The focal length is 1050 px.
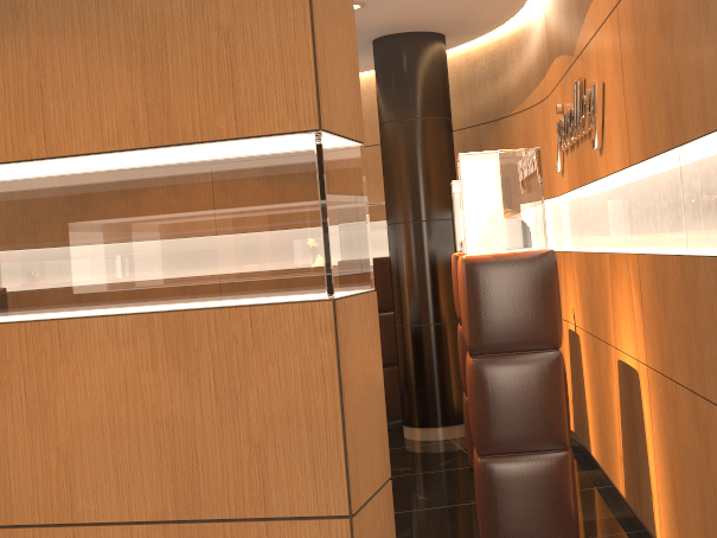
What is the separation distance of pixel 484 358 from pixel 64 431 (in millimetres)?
2744

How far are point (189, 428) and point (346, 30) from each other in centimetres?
110

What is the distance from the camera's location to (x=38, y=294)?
2708 millimetres

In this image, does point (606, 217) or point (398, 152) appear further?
point (398, 152)

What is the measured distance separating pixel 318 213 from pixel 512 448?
2878mm

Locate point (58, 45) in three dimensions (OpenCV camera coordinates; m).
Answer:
(-0.75, -0.56, 2.67)

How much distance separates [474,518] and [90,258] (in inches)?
152

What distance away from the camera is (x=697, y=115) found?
3480 mm

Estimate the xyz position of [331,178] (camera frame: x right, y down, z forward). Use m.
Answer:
(-0.07, -0.22, 2.56)

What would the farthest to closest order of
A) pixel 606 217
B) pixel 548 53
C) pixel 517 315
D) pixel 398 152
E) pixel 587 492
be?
pixel 398 152 → pixel 548 53 → pixel 587 492 → pixel 606 217 → pixel 517 315

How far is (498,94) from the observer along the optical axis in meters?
8.84

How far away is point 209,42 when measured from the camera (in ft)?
8.41

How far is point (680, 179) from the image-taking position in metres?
3.82

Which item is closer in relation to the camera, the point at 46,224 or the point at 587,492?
the point at 46,224

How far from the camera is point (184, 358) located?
2.61m

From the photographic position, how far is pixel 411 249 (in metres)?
8.50

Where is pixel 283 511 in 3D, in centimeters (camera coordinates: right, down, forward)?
(-18, 58, 256)

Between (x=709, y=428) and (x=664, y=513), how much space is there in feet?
3.59

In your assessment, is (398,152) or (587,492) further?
(398,152)

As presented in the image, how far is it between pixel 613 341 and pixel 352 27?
3.31m

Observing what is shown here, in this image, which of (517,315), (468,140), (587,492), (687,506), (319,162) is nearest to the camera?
(319,162)

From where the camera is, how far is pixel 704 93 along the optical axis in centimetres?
337

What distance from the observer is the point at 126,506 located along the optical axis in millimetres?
2660
